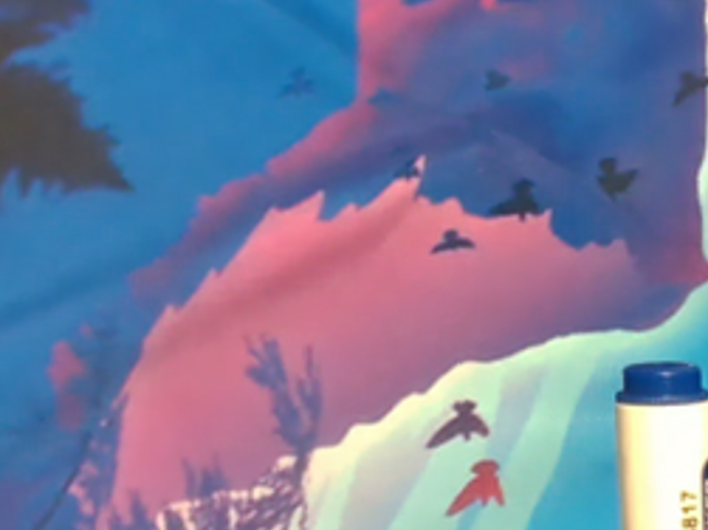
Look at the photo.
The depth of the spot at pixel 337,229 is 39 cm.
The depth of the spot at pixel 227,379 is 37 cm.
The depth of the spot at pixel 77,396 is 36 cm.
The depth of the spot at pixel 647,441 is 15 cm.
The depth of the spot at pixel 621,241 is 41 cm.
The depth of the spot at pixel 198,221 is 38 cm.
